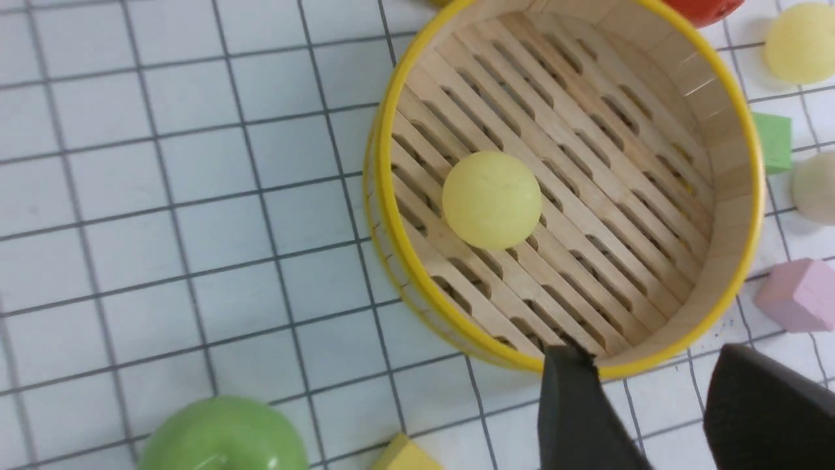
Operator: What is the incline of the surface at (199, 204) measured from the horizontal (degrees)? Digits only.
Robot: 0
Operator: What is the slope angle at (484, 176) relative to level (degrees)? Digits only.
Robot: 16
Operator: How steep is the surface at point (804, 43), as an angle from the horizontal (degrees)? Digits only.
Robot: 10
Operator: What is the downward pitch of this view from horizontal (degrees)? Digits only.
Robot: 76
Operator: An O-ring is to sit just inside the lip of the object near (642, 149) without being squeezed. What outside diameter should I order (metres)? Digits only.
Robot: 0.21
